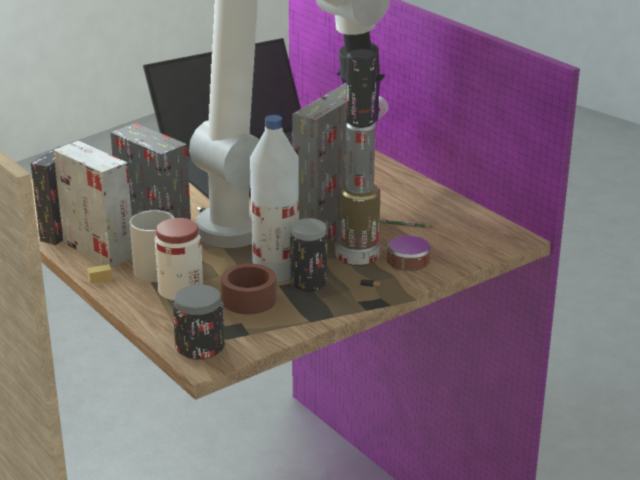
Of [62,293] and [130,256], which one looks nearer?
[130,256]

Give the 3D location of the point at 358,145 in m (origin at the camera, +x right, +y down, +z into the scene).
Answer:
(0.070, -0.173, 2.262)

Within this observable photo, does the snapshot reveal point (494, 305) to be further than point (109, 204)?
Yes

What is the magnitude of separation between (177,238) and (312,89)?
2.959 feet

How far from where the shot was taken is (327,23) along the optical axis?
112.31 inches

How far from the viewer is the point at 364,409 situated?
3207mm

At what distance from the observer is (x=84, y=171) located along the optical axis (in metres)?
2.30

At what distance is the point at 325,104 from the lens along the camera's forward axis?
234.2 cm

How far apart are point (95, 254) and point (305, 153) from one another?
0.45 meters

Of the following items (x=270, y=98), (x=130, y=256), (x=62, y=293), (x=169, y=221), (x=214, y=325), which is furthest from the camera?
(x=62, y=293)

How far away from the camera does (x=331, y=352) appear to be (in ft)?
10.69

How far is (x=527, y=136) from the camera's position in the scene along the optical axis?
2421mm

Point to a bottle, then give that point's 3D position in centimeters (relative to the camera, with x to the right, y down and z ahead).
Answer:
(274, 198), at (-8.2, -7.5, 223.3)

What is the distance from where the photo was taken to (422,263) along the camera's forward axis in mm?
2347

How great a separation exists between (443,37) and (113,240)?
0.79 metres

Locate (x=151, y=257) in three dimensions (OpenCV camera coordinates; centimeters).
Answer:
(-31.2, 3.2, 228.8)

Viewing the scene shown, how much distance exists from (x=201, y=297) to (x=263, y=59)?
0.97 meters

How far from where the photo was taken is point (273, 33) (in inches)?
224.69
